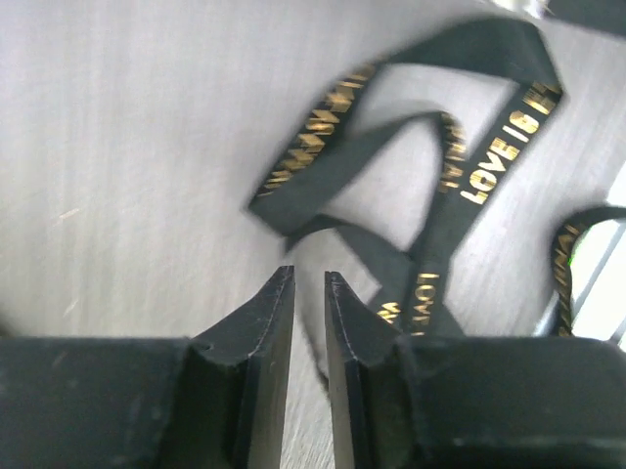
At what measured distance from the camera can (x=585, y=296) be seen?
21.8cm

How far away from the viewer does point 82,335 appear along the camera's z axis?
0.884 ft

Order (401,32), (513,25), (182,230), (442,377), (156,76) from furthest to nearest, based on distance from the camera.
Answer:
(182,230), (156,76), (401,32), (513,25), (442,377)

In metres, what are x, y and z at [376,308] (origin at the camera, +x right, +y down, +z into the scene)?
(0.038, 0.046, 0.235)

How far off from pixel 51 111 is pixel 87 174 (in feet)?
0.132

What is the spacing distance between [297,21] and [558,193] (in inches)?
6.53

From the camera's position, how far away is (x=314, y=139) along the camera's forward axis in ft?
0.673

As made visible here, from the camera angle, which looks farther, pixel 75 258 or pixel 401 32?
pixel 75 258

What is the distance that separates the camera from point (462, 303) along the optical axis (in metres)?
0.230

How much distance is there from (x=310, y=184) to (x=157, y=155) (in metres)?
0.096

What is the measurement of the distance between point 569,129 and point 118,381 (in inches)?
9.06

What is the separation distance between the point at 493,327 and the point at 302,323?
117 millimetres

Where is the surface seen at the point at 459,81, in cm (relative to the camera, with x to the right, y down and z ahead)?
(7.4, -7.8, 19.5)

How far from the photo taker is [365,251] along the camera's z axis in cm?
22.2

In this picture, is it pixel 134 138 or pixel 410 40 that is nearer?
pixel 410 40

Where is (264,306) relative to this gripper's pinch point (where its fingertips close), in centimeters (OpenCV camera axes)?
(-1.1, 0.1, -4.7)

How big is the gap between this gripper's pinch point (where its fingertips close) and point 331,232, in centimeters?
8.0

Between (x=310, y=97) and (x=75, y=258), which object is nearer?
(x=310, y=97)

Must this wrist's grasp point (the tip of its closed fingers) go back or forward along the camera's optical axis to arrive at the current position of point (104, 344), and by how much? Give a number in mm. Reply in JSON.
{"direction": "back", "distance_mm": 115}

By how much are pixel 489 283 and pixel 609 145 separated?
0.094 meters

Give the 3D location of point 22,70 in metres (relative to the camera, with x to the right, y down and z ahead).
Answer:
(-0.169, -0.094, 0.219)

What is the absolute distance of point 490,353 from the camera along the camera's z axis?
3.4 cm

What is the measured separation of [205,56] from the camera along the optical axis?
0.205 m

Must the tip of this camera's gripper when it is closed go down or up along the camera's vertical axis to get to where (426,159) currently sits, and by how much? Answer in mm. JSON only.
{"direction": "up", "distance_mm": 58}

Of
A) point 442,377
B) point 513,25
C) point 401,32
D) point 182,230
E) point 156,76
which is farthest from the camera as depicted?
point 182,230

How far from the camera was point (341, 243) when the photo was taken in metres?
0.227

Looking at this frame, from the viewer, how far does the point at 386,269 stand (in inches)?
8.81
